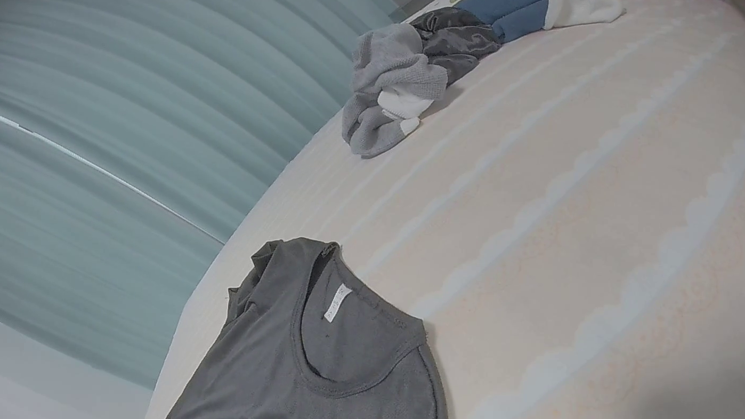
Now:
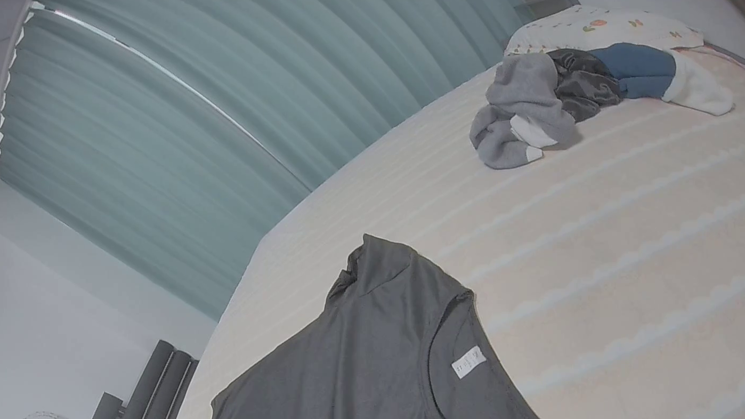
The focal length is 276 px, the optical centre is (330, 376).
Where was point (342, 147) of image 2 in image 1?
[245, 193]
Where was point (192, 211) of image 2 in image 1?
[115, 288]
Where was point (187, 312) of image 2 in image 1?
[133, 391]
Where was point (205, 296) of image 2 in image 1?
[143, 370]
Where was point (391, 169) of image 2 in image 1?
[282, 199]
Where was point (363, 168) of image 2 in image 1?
[262, 207]
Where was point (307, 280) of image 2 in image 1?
[207, 339]
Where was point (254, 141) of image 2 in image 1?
[160, 205]
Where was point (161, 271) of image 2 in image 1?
[97, 353]
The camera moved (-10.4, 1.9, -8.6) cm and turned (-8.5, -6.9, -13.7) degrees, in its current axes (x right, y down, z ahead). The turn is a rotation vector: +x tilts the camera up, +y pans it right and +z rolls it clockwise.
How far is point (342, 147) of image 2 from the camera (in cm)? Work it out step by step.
Match in image 1: (245, 193)
Lens distortion: too large to triangulate
Depth by eye ≈ 126.4 cm
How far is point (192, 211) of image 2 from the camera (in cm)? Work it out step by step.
Match in image 1: (115, 288)
Lens distortion: too large to triangulate
Depth by eye ≈ 171.7 cm
